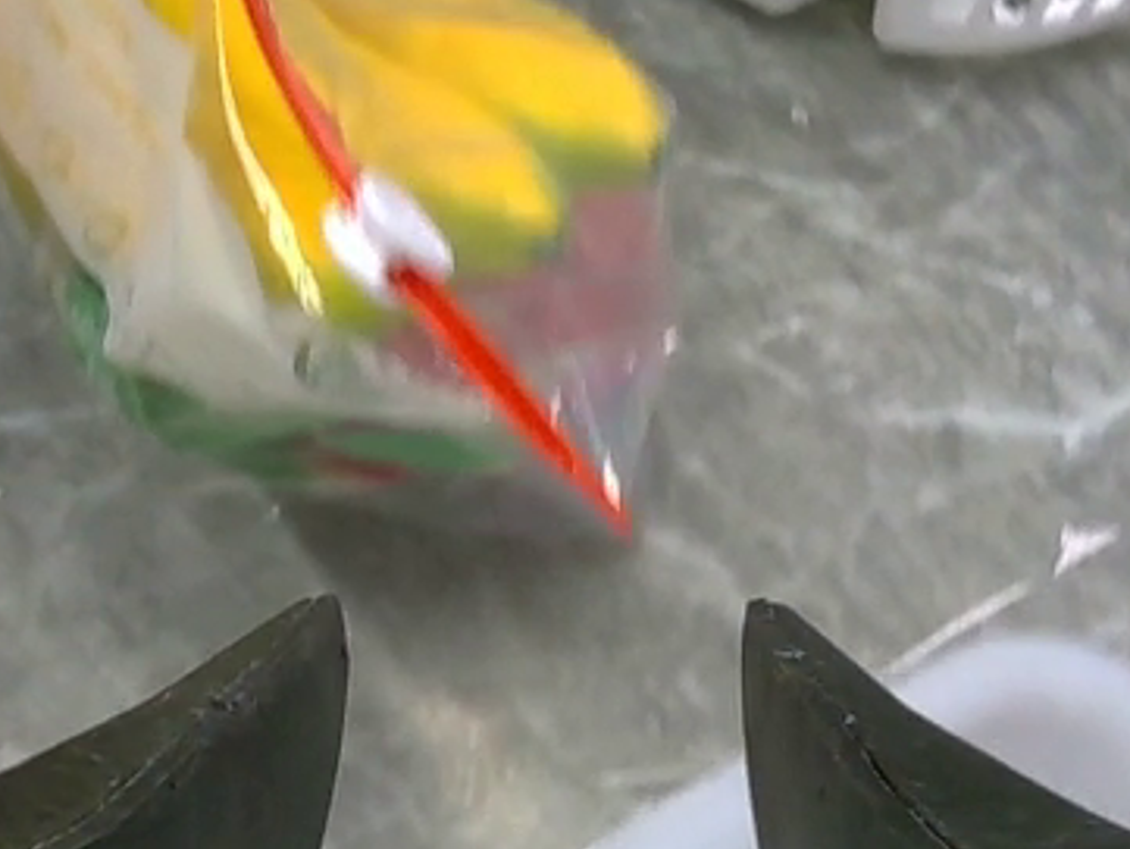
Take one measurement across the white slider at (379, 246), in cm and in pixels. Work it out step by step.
Real size ≈ 1.7 cm
Edges: (345, 273), (424, 211)
Size in pixels = √((424 − 345)² + (273 − 211)²) = 100 px
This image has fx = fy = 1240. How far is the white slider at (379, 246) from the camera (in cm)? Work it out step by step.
Depth = focal length × real size / size in pixels = 1240 × 1.7 / 100 = 21.1 cm
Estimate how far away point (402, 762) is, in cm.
32.8
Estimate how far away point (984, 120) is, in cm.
44.6
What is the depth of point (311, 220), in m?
0.204
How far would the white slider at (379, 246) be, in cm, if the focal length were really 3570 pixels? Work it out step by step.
Depth = focal length × real size / size in pixels = 3570 × 1.7 / 100 = 60.7 cm
